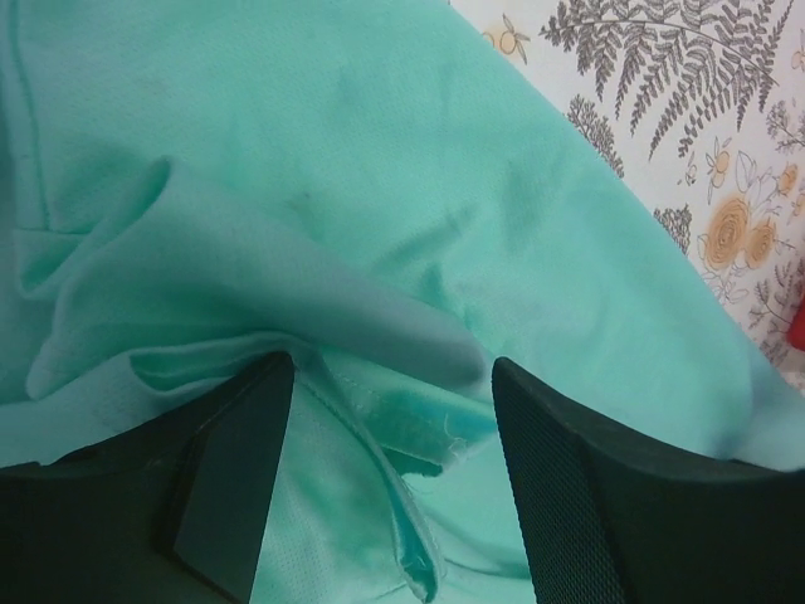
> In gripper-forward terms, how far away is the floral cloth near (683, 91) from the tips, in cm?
12.7 centimeters forward.
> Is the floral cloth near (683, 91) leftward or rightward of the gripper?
I'd say right.
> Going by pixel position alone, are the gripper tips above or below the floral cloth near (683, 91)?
The gripper tips appear below the floral cloth near (683, 91) in the photo.
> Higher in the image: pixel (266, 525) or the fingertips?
In the image, the fingertips appear higher than pixel (266, 525).
